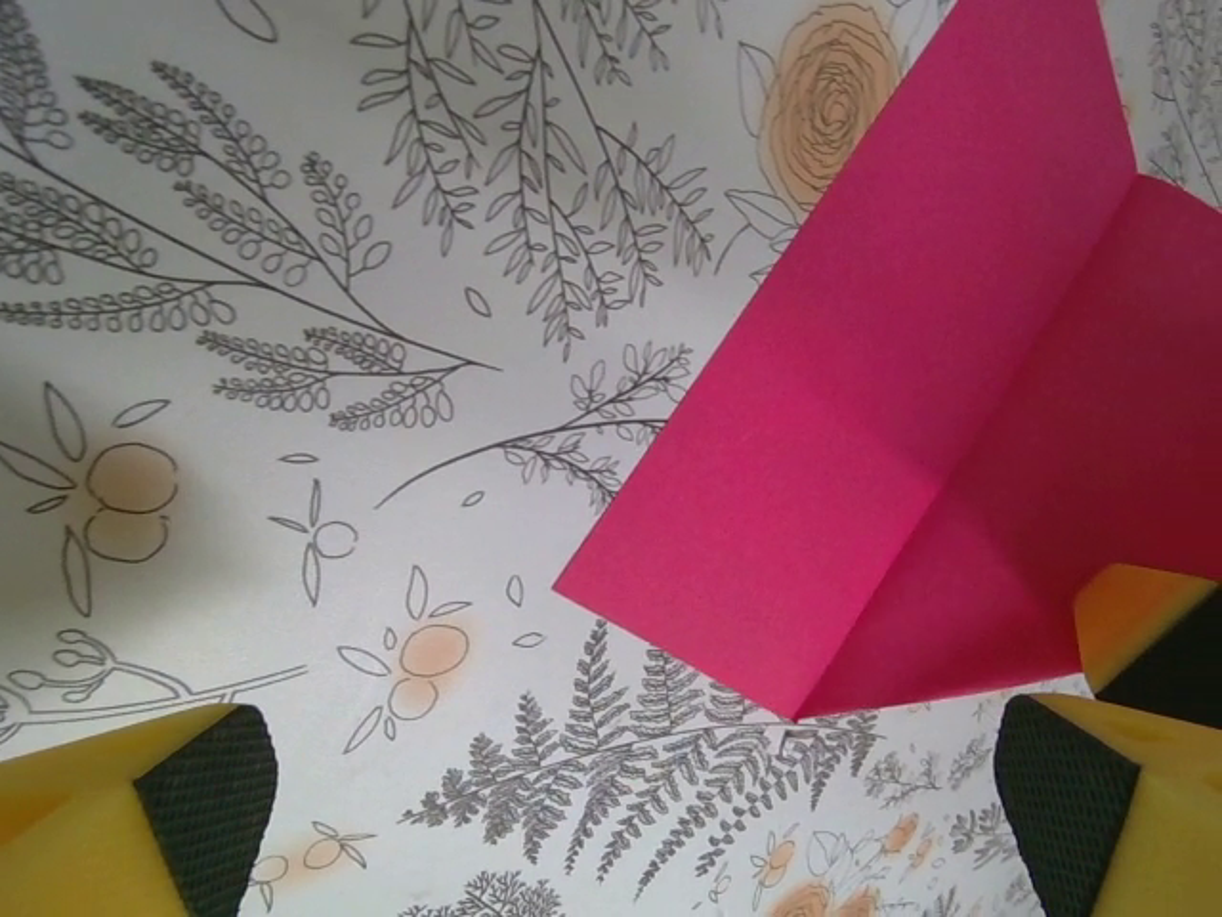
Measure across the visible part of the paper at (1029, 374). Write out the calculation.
Physical size ≈ 19.0 cm
Endpoints: (793, 716), (1161, 185)
Size in pixels = √((1161 − 793)² + (716 − 185)²) = 646 px
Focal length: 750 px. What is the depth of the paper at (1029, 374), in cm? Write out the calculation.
Distance from the camera = focal length × physical size / size in pixels = 750 × 19.0 / 646 = 22.1 cm
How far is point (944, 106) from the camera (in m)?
0.163
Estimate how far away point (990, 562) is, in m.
0.206
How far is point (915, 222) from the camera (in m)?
0.171
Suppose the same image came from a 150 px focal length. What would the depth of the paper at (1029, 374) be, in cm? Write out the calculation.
Distance from the camera = focal length × physical size / size in pixels = 150 × 19.0 / 646 = 4.4 cm
